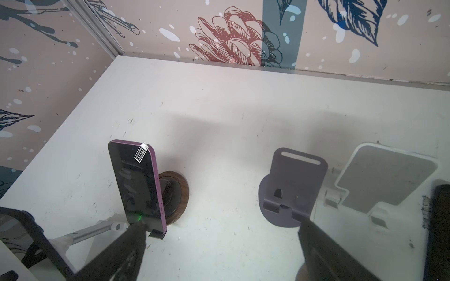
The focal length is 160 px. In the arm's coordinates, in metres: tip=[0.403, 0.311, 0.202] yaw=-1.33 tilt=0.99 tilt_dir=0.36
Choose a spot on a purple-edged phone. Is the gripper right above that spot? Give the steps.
Purple-edged phone: at (136, 174)
Going straight down, the gripper lands at: (245, 232)
Gap right in the picture ≈ -0.139 m
Gap up in the picture ≈ 0.064 m
Picture right, in the arm's axes = (cos(yaw), sin(yaw)) = (cos(-1.33), sin(-1.33)) = (0.238, -0.971)
Picture up, in the arm's axes = (-sin(yaw), cos(yaw)) = (0.971, 0.238)
Move = gap right × picture right + gap up × picture up = -0.139 × (0.238, -0.971) + 0.064 × (0.971, 0.238) = (0.029, 0.150) m
New position = tip + move = (0.403, 0.311) + (0.029, 0.150) = (0.432, 0.461) m
Distance to move = √(0.029² + 0.150²) = 0.153 m
Lined up (within 0.02 m)? 0.153 ≥ 0.02, so no
